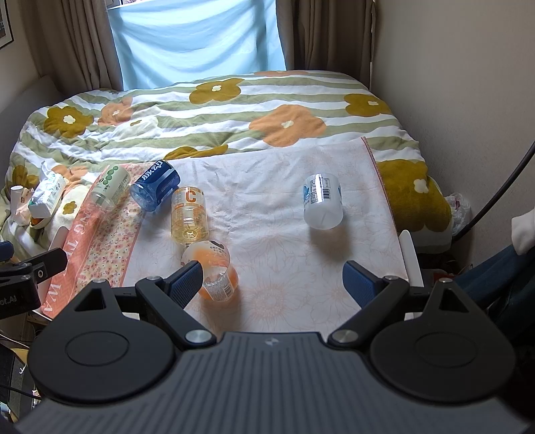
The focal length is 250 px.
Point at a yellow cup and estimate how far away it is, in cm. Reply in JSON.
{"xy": [189, 214], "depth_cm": 35.7}
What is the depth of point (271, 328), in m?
0.295
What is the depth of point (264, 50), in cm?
139.3
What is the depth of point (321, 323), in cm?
29.4
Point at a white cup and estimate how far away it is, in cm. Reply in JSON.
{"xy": [323, 205], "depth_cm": 35.3}
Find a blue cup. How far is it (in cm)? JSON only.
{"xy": [155, 189], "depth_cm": 40.7}
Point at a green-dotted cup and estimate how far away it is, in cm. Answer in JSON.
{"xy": [111, 188], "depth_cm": 41.6}
